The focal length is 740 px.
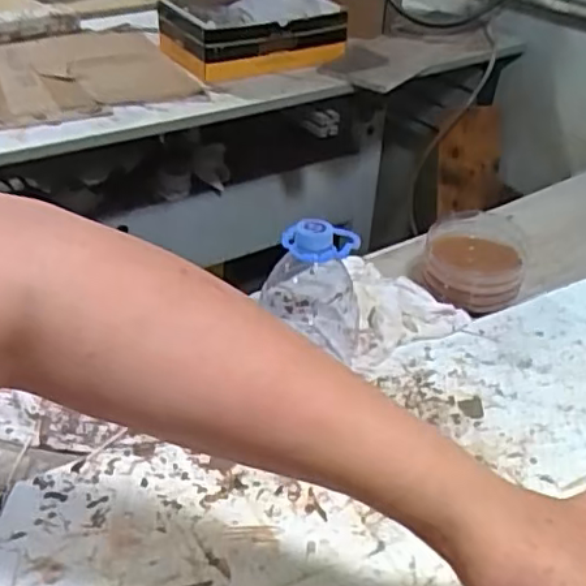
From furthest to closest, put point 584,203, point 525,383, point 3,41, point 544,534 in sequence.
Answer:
1. point 3,41
2. point 584,203
3. point 525,383
4. point 544,534

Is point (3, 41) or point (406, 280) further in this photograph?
point (3, 41)

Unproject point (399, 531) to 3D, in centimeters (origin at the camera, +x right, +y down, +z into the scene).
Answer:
(7.5, 16.9, 52.8)

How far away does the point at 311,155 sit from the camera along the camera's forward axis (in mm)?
1940

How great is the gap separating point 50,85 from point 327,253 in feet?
3.12

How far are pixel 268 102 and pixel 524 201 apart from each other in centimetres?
55.5

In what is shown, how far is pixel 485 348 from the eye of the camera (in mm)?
698

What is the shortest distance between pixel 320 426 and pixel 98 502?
0.30 m

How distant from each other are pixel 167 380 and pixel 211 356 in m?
0.02

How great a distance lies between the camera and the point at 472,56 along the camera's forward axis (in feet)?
4.87

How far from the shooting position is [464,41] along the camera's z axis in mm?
1559

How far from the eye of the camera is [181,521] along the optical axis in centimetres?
52.6

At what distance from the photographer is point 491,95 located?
1.58m

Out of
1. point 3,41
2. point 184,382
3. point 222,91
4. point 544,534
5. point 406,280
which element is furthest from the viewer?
point 3,41

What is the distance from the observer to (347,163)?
1814 millimetres

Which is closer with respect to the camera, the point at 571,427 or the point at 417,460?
the point at 417,460

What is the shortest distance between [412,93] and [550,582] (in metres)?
1.51

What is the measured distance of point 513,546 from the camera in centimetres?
31.1

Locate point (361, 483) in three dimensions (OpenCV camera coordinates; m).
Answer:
(0.028, 0.080, 0.311)

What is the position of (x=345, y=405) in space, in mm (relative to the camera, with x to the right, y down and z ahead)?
(22, 46, 305)

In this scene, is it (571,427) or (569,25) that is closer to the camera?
(571,427)

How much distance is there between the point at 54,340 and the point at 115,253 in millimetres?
41

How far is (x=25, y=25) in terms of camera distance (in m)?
1.62
